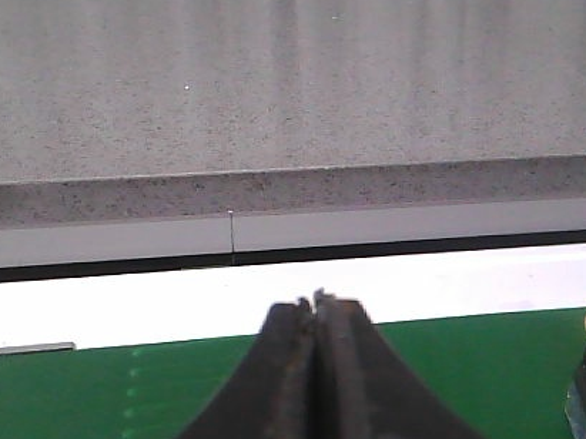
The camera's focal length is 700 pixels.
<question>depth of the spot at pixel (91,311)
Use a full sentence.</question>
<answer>The spot at pixel (91,311) lies at roughly 22.2 in from the camera.</answer>
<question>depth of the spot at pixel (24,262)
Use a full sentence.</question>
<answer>The spot at pixel (24,262) lies at roughly 23.8 in from the camera.</answer>
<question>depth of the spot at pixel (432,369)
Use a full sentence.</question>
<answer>The spot at pixel (432,369) lies at roughly 16.1 in from the camera.</answer>
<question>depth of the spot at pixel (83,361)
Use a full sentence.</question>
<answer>The spot at pixel (83,361) lies at roughly 16.5 in from the camera.</answer>
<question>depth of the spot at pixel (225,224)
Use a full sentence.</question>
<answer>The spot at pixel (225,224) lies at roughly 23.5 in from the camera.</answer>
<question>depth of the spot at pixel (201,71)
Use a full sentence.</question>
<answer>The spot at pixel (201,71) lies at roughly 29.7 in from the camera.</answer>
